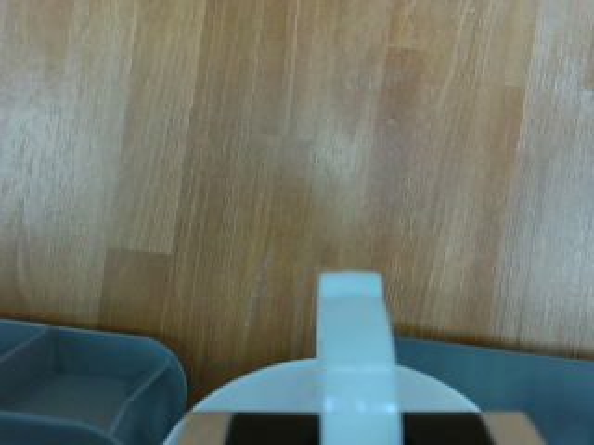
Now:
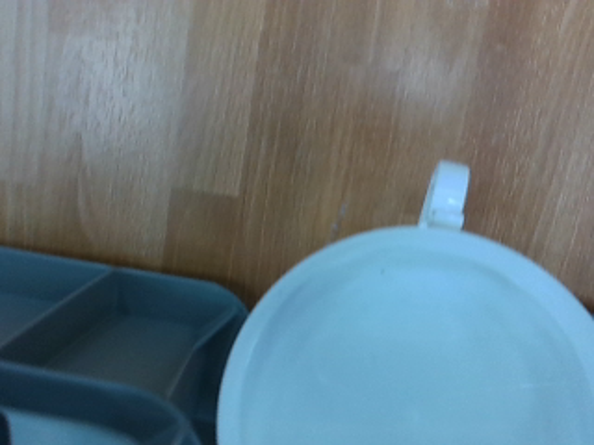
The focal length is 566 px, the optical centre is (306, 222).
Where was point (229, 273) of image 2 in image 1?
[162, 325]
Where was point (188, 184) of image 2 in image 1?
[124, 243]
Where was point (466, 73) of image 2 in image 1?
[366, 143]
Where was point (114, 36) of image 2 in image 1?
[56, 112]
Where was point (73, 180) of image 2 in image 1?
[12, 243]
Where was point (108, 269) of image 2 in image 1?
[45, 329]
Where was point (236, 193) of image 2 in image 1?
[169, 251]
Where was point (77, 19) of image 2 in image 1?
[21, 98]
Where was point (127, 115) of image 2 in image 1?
[66, 182]
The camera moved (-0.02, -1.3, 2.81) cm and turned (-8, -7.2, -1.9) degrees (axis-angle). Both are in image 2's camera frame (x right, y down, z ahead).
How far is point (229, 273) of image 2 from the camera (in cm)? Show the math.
Match in image 1: (162, 325)
Lens distortion: small
Without the rotation = (162, 325) rotated by (8, 7.2, 1.9) degrees = (235, 240)
Parallax in y = 240 - 273 = -33 px
Pixels from centre = 240 - 222 = 18 px
Depth = (focal length · move down - pixels from centre · move ahead) / parallax = (566 · (-1.3) - 18 · 2.81) / (-33) = (-735.8 - 50.58) / (-33) = -786.38 / (-33) = 23.8 cm
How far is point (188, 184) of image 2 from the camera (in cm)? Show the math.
Match in image 1: (124, 243)
Lens distortion: small
Without the rotation = (124, 243) rotated by (8, 7.2, 1.9) degrees = (200, 160)
Parallax in y = 160 - 184 = -24 px
Pixels from centre = 160 - 222 = -62 px
Depth = (focal length · move down - pixels from centre · move ahead) / parallax = (566 · (-1.3) - (-62) · 2.81) / (-24) = (-735.8 - (-174.22)) / (-24) = -561.58 / (-24) = 23.4 cm
